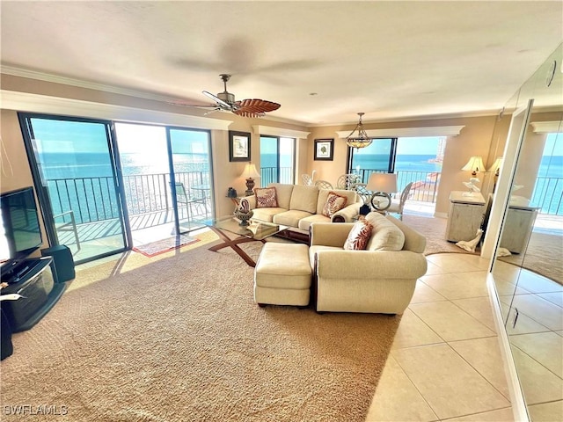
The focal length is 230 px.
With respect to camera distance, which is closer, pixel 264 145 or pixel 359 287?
pixel 359 287

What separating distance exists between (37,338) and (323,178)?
6.64m

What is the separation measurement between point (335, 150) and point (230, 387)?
6.42 metres

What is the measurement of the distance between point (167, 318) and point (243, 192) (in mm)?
3463

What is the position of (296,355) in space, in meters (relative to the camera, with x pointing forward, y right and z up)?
(1.76, 0.11, -1.09)

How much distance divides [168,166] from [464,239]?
205 inches

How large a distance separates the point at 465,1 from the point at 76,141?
4.13 meters

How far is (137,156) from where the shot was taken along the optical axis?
13.3 feet

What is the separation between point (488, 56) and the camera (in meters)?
2.11

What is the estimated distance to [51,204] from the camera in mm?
2898

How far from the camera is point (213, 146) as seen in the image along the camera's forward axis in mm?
4555

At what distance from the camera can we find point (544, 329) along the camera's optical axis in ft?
5.47

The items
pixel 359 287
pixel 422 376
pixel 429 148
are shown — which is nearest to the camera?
pixel 422 376

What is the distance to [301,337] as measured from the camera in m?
1.94

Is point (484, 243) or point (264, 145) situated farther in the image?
point (264, 145)

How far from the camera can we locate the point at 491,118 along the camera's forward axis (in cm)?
477

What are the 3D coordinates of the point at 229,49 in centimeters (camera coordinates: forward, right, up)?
(197, -44, 136)

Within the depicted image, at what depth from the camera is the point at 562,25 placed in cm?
157

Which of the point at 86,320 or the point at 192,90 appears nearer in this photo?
the point at 86,320

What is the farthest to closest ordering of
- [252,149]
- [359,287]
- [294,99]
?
[252,149], [294,99], [359,287]

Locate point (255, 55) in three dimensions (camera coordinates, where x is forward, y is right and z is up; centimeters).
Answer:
(210, -23, 139)

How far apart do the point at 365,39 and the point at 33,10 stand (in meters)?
2.19

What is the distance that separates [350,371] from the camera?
5.37 ft
